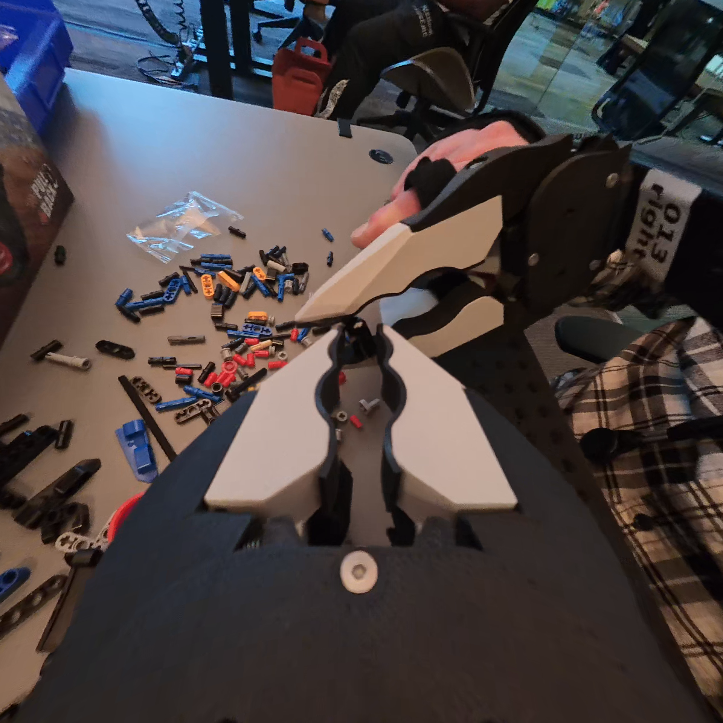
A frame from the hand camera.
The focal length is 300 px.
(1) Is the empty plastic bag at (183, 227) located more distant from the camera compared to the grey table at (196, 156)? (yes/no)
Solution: no
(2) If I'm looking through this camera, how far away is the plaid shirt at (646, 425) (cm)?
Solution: 23.8 cm
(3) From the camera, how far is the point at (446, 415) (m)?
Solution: 0.085 m
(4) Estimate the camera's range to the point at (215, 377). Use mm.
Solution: 211 mm
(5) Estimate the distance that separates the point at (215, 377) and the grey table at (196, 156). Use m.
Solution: 0.274 m
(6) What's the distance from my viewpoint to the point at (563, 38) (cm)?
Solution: 351.1 cm
